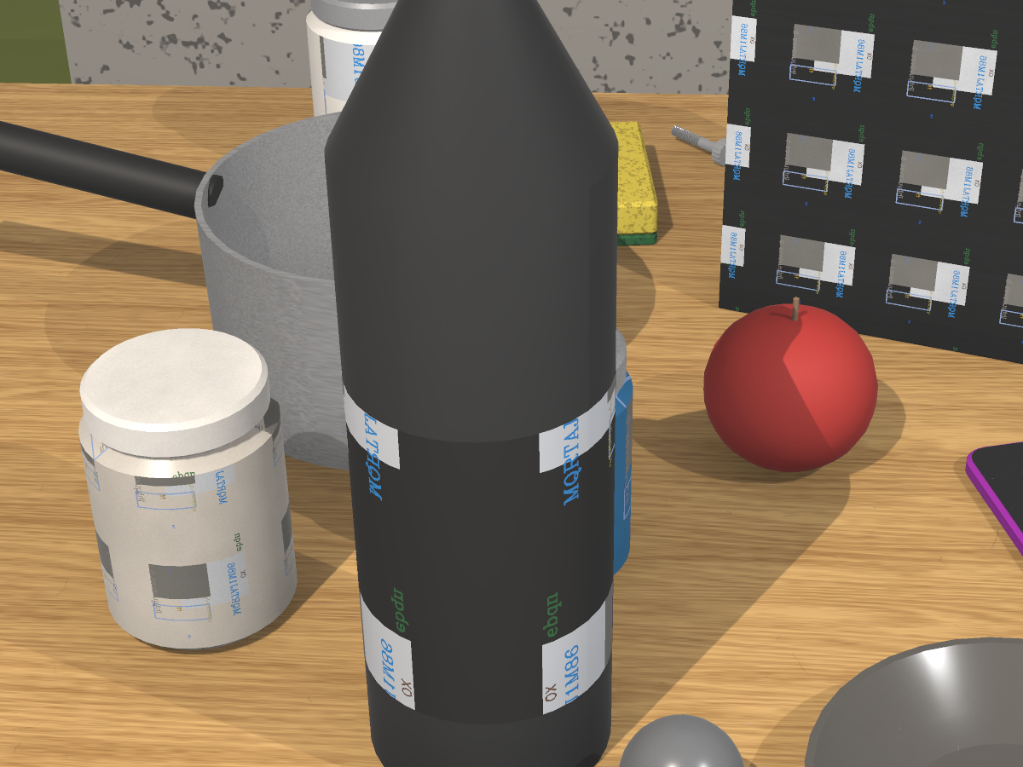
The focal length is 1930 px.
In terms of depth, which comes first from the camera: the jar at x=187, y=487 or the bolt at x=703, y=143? The jar
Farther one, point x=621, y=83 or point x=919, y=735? Point x=621, y=83
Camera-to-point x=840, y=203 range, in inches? 35.0 inches
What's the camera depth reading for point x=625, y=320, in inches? 36.9 inches
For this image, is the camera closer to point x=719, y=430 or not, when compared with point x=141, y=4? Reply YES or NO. YES
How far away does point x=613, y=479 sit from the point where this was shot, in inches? 25.0 inches
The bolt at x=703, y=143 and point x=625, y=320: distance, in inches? 7.2 inches
